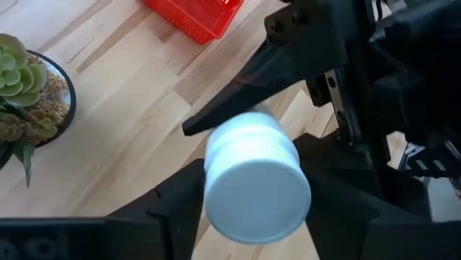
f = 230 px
<question>What forward distance along the approach axis separates the fingertips from the basket at pixel (202, 11)?</question>
<answer>324 mm</answer>
<question>From the wrist cam's point of view, where is the basket at pixel (202, 11) relative to the gripper's aim, horizontally and vertically?</question>
<answer>left by 59 mm and up by 111 mm</answer>
<question>What's the approach distance from the fingertips to the small potted plant at pixel (37, 92)?</question>
<answer>122 mm</answer>
<question>Left/right offset of the small potted plant at pixel (37, 92) with respect to the end effector?</question>
<answer>left by 195 mm</answer>
<question>In this wrist-cam shot, should you move up or down to point straight at the small potted plant at pixel (37, 92)?</question>
<answer>up</answer>
<question>Measure how far the white pill bottle at pixel (256, 186) is from the gripper's fingertips.</question>
<answer>35 mm</answer>
